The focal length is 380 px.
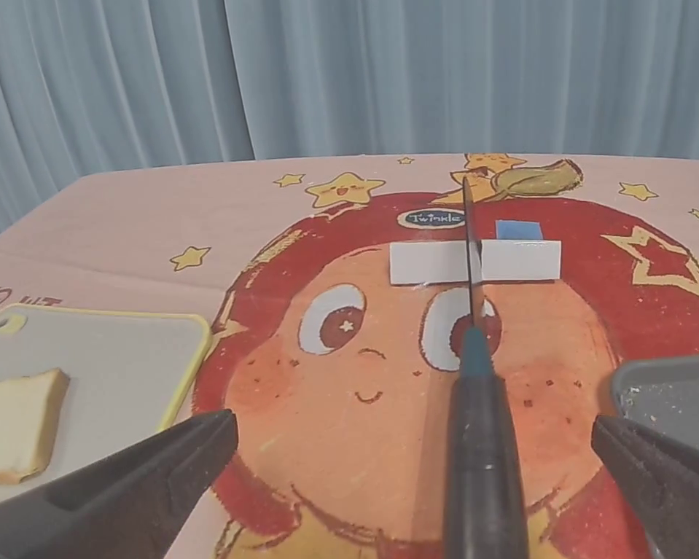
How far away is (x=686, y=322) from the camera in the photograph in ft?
0.58

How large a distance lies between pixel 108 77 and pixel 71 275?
106.8cm

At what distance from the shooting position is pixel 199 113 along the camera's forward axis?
100.0 cm

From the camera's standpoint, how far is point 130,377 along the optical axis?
22.4 cm

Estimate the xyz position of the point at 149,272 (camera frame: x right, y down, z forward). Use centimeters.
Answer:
(-17.6, -0.3, 32.0)

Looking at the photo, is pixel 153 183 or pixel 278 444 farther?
pixel 153 183

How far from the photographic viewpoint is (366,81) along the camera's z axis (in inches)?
34.62

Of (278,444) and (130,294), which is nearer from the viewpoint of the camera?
(278,444)

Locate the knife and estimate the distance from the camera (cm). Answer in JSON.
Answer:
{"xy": [485, 506], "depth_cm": 9.3}

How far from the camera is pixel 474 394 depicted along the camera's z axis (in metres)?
0.12

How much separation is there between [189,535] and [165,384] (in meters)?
0.09

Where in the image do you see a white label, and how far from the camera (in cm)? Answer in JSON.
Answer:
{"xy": [522, 263], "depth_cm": 22.8}

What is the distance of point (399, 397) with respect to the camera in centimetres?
18.8

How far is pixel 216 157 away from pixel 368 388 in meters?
1.06

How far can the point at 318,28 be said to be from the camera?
785 mm

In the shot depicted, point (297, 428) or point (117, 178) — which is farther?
point (117, 178)

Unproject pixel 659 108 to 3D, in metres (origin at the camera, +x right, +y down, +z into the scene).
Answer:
(0.756, -0.414, 0.675)

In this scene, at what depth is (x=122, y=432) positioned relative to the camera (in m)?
0.19

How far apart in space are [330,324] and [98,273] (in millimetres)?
246
